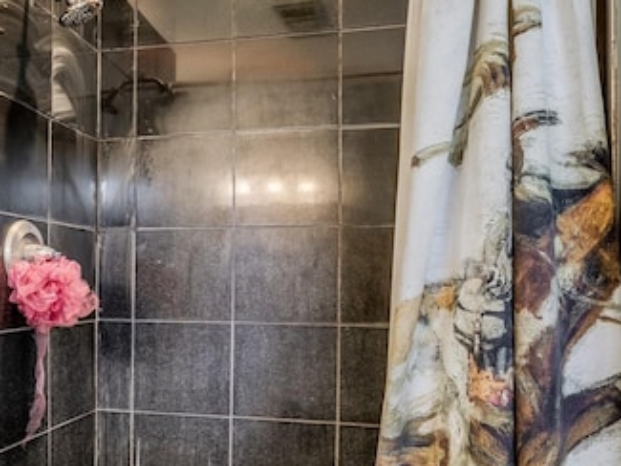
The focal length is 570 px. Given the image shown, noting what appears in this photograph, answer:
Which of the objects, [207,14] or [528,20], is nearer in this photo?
[528,20]

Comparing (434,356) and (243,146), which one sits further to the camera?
(243,146)

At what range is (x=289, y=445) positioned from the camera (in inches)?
64.5

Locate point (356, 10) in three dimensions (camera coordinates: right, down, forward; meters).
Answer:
(0.11, -0.63, 1.71)

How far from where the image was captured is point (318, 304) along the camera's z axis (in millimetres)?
1661

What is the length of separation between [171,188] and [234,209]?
21cm

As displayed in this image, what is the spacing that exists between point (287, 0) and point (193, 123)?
0.45 m

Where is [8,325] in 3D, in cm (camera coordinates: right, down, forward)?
(-71, 22, 122)

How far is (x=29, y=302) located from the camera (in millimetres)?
1195

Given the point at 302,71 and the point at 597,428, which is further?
the point at 302,71

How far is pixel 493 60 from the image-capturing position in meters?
0.94

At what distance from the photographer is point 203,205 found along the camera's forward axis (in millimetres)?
1692

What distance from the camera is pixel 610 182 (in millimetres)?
920

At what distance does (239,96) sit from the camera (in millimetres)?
1708

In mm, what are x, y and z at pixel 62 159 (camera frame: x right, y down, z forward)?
(-700, -208, 1506)

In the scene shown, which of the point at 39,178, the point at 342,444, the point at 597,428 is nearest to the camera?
the point at 597,428

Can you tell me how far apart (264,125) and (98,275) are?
69 cm

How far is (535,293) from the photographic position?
2.93 ft

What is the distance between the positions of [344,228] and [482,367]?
32.1 inches

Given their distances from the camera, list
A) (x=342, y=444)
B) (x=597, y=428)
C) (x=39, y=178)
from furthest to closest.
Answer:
(x=342, y=444) → (x=39, y=178) → (x=597, y=428)

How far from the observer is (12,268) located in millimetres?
1227

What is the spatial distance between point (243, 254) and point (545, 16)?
98 cm

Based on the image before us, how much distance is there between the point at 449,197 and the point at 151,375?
1108 millimetres
